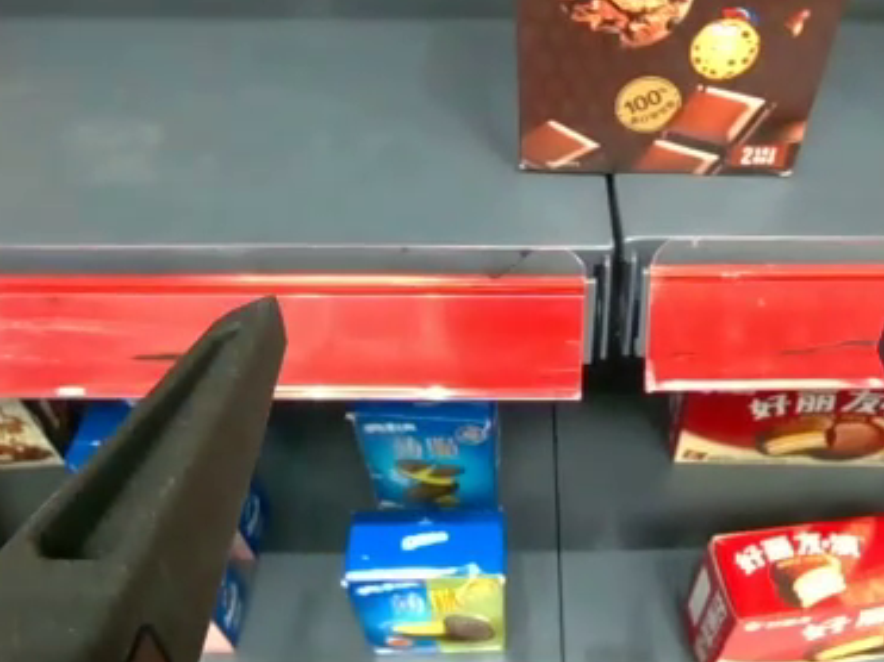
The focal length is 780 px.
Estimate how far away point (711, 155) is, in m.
0.25
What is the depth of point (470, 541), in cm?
49.4
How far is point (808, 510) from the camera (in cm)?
64.3
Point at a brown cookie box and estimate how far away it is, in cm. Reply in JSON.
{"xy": [680, 41], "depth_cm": 22.0}
